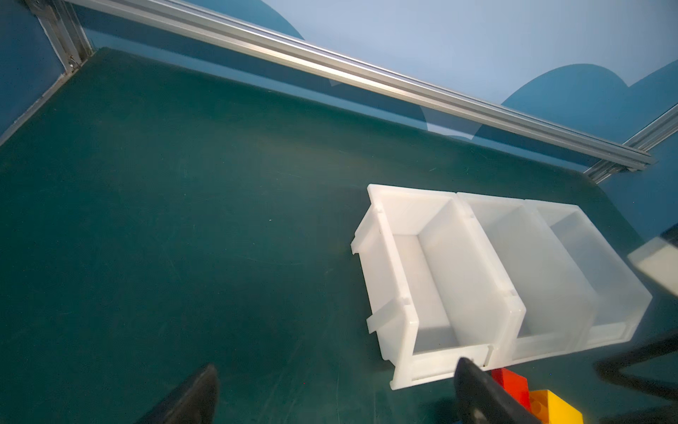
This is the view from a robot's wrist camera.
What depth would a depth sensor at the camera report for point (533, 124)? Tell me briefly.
From the lens, point (533, 124) is about 51.2 cm away.
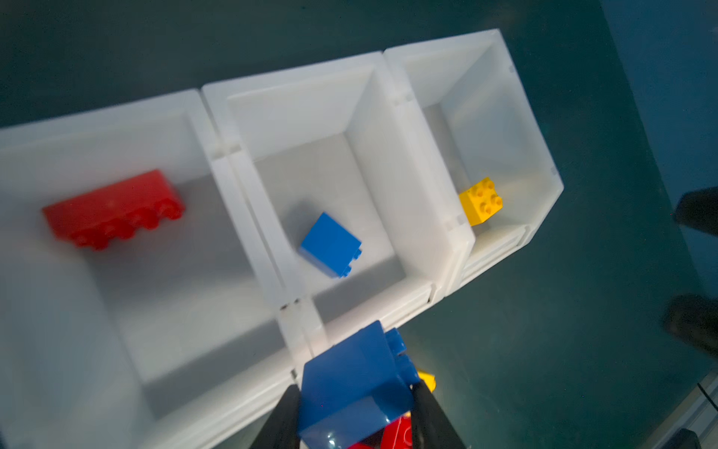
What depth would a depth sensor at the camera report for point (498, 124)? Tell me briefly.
From the lens, point (498, 124) is about 23.0 cm away.
